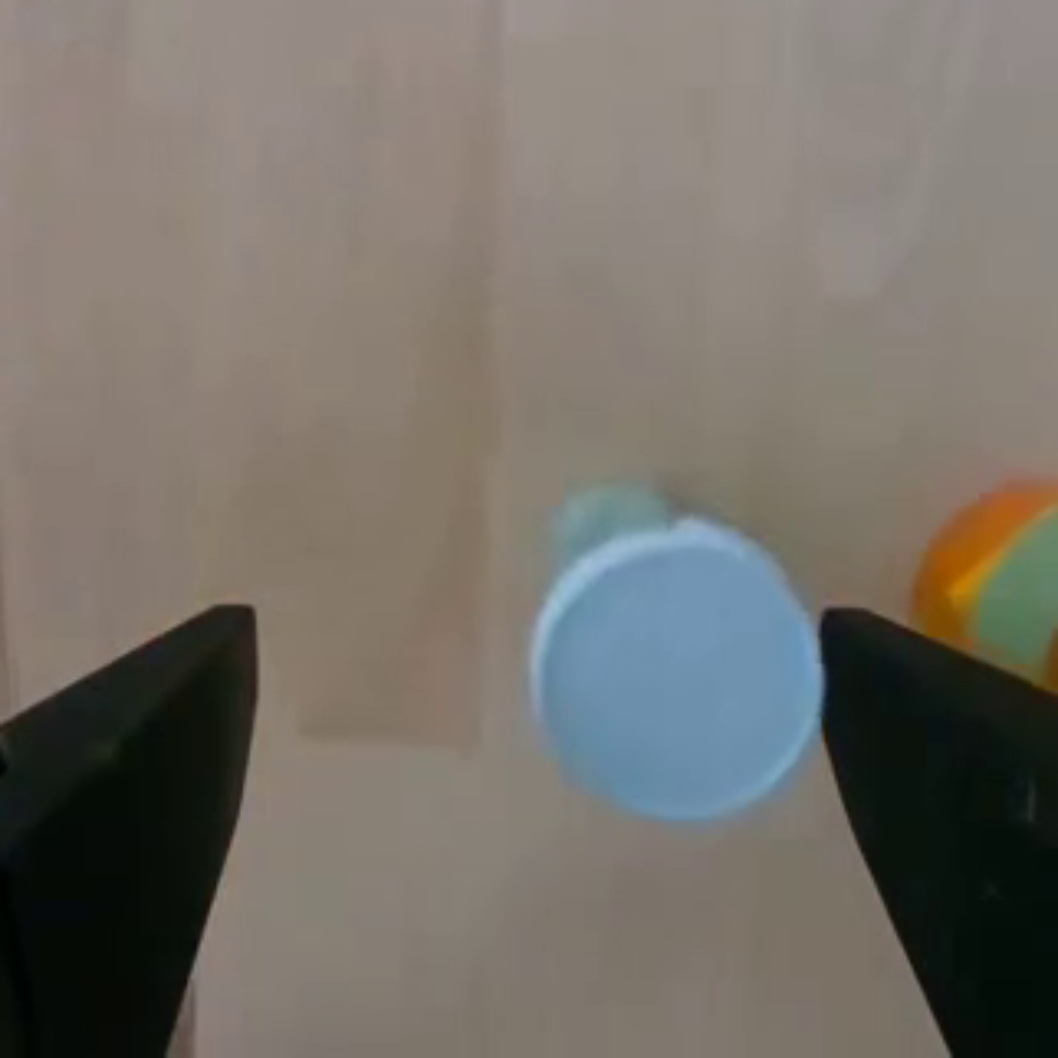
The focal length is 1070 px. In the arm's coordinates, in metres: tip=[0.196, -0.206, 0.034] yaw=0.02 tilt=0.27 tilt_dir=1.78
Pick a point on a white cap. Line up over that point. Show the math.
White cap: pixel (675, 635)
Going straight down, the gripper lands at: (558, 659)
Gap right in the picture ≈ 0.011 m
Gap up in the picture ≈ 0.004 m
Picture right, in the arm's axes = (cos(yaw), sin(yaw)) = (cos(0.02), sin(0.02)) = (1.000, 0.020)
Picture up, in the arm's axes = (-sin(yaw), cos(yaw)) = (-0.020, 1.000)
Move = gap right × picture right + gap up × picture up = 0.011 × (1.000, 0.020) + 0.004 × (-0.020, 1.000) = (0.011, 0.004) m
New position = tip + move = (0.196, -0.206) + (0.011, 0.004) = (0.207, -0.202) m
Distance to move = √(0.011² + 0.004²) = 0.012 m
Lined up before the move (within 0.02 m)? 0.012 < 0.02, so yes
